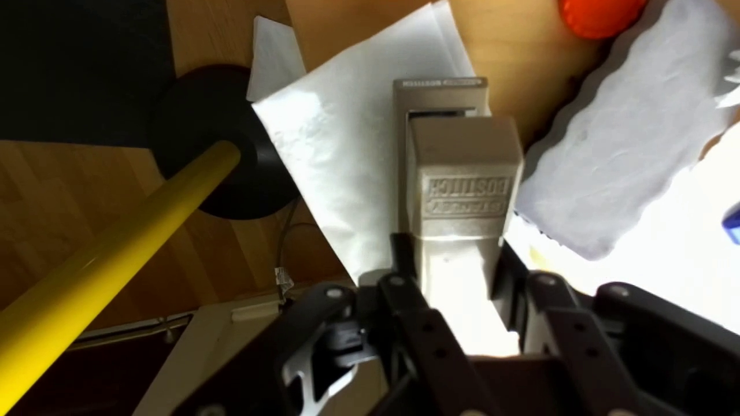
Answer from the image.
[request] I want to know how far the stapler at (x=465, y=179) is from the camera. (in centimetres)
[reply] 12.3 cm
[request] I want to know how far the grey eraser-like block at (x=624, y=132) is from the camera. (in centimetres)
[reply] 16.6 cm
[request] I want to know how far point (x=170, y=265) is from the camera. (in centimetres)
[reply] 109.9 cm
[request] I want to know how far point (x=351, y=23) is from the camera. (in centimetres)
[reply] 17.0 cm
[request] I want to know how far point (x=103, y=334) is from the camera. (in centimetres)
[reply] 117.3 cm
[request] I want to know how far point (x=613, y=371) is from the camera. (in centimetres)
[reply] 8.1 cm
